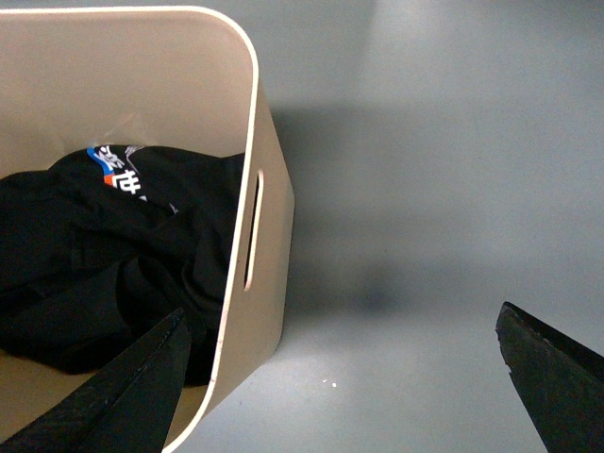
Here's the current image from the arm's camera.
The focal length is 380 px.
[request] Report the depth value at the spot at pixel (x=209, y=273).
[reply] 0.343 meters.
[request] is the spot at pixel (x=343, y=352) further away than 0.3 meters from cam
[reply] Yes.
[request] More than 0.6 meters between the camera and the spot at pixel (x=365, y=360)?
[reply] No.
[request] Guess how far the spot at pixel (x=525, y=151) is from the lens.
[reply] 0.413 meters.
